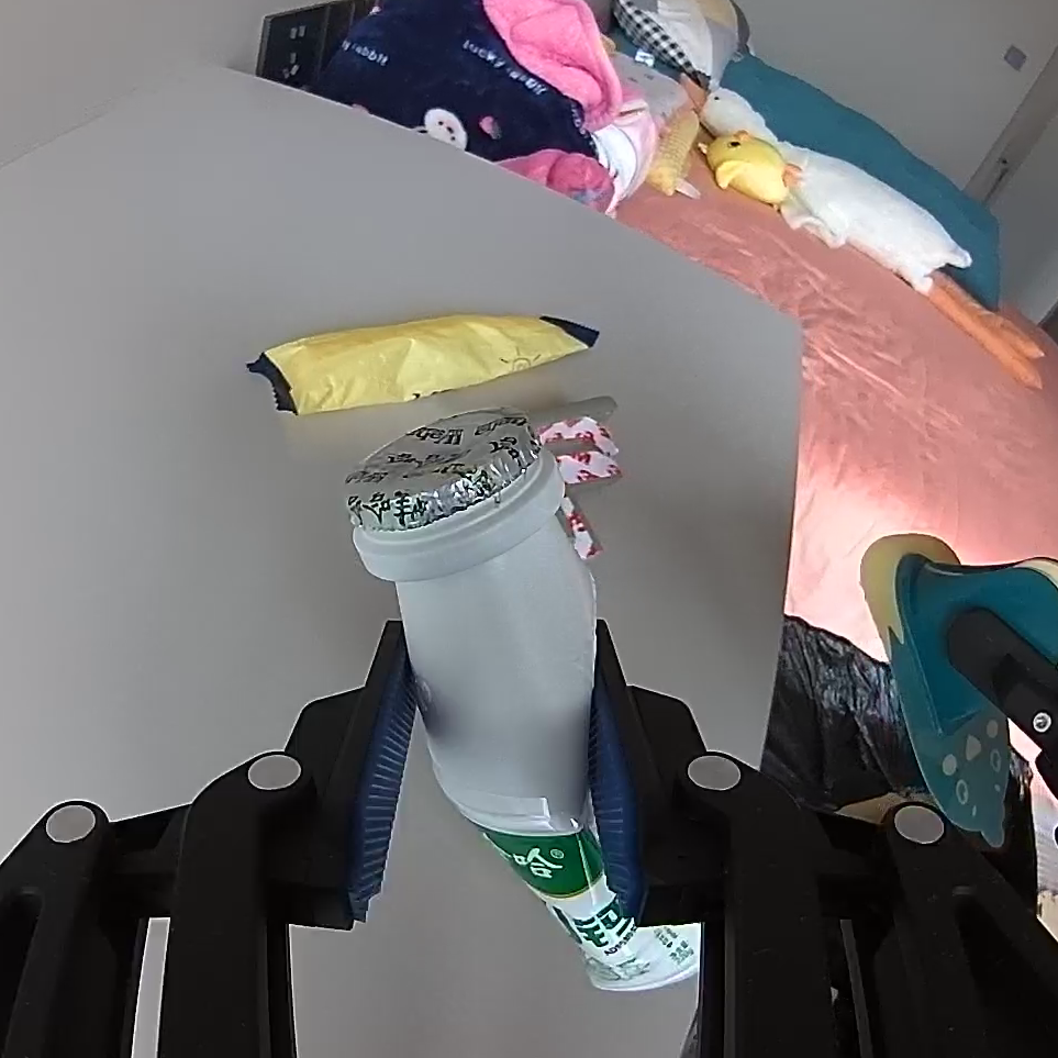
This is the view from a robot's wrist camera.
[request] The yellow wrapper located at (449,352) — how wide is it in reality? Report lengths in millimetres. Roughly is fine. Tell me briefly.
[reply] About 30 millimeters, judging by the image.
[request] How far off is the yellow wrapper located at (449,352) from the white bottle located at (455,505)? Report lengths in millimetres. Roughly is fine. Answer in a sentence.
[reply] My estimate is 188 millimeters.
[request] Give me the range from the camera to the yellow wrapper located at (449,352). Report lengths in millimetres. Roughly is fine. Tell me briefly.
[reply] 273 millimeters from the camera.
